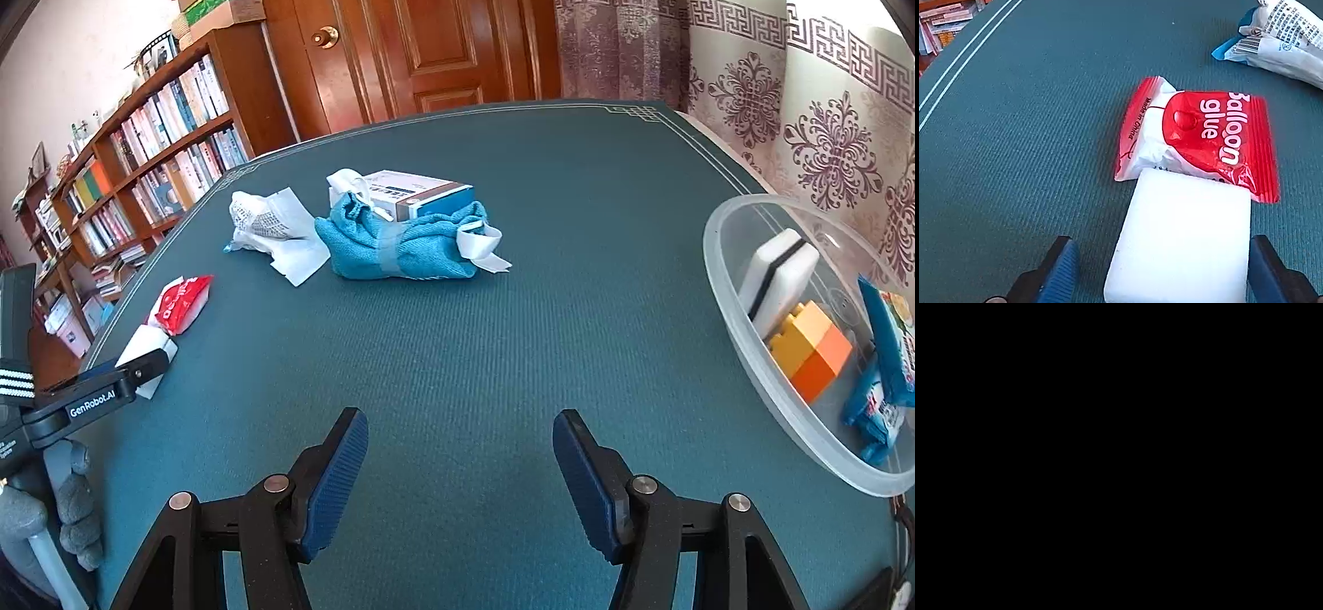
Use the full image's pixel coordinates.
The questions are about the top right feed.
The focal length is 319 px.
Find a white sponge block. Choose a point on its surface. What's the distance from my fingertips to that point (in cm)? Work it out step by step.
Where the fingertips would meet: pixel (1164, 240), depth: about 13.1 cm
White sponge block: pixel (1183, 239), depth: about 10.5 cm
Ahead = object depth - fingertip depth = 10.5 - 13.1 = -2.6 cm
Right of the fingertips: about 0.7 cm
Down from the fingertips: about -0.7 cm
Straight-line distance = sqrt(ahead^2 + right^2 + down^2) = sqrt((-2.6)^2 + 0.7^2 + (-0.7)^2) = 2.8 cm
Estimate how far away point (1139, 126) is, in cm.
14.1
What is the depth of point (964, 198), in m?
0.142
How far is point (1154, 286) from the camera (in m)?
0.095
